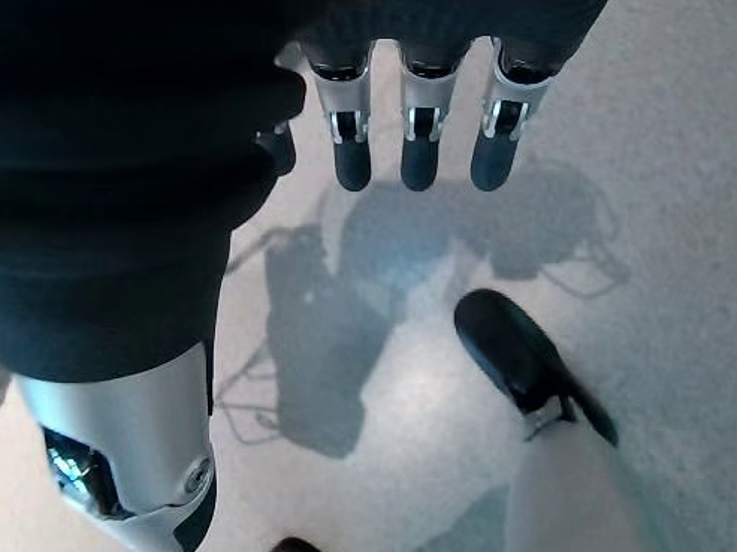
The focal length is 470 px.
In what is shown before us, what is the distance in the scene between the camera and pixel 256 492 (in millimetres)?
582

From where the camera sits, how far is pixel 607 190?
0.485m

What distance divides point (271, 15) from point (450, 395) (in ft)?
1.635

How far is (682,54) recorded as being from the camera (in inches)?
18.44

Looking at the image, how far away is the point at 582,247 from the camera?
49.1 cm

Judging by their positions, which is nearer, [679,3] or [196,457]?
[196,457]

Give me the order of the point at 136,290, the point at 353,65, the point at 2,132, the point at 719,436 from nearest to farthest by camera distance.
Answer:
the point at 2,132 → the point at 136,290 → the point at 353,65 → the point at 719,436

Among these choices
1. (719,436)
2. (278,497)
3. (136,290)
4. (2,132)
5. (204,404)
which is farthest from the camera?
(278,497)

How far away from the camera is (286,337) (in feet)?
1.894

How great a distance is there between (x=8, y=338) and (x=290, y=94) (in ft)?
0.189

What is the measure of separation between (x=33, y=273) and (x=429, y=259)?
0.484 metres

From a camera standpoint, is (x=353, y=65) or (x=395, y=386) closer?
(x=353, y=65)

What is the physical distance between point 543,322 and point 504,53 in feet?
1.382

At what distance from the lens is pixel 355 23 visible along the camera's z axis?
0.090 metres

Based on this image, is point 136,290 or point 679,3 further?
point 679,3

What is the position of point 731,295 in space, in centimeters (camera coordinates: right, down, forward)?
(34.2, 1.9, 45.0)

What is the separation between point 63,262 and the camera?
0.064 metres

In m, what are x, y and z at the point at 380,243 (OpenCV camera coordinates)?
(0.014, -0.038, 0.549)

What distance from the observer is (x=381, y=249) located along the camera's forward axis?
1.800 feet

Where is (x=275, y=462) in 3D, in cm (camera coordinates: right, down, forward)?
(-11.3, 22.8, 57.6)

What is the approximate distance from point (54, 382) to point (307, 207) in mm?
503

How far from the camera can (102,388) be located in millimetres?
82

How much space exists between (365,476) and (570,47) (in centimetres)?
52.0
